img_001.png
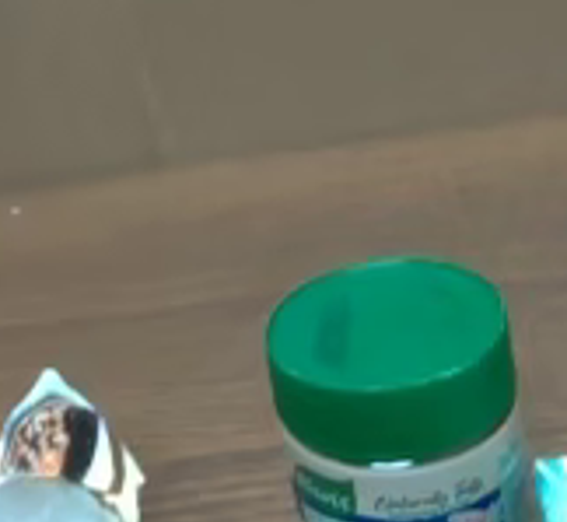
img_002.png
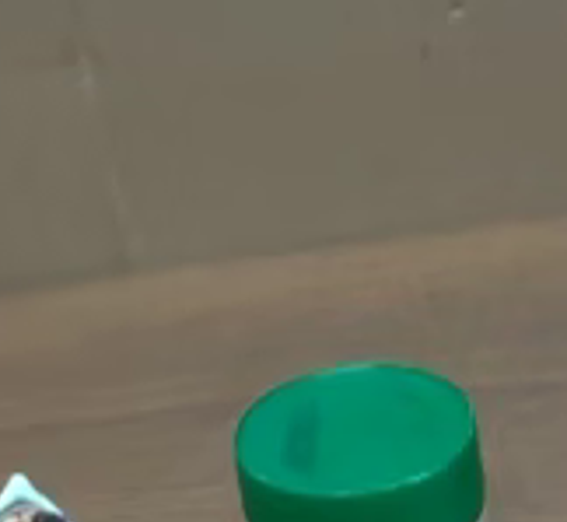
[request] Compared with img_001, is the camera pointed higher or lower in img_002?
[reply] higher
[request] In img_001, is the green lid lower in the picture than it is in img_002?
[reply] no
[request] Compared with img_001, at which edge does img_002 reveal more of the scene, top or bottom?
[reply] top
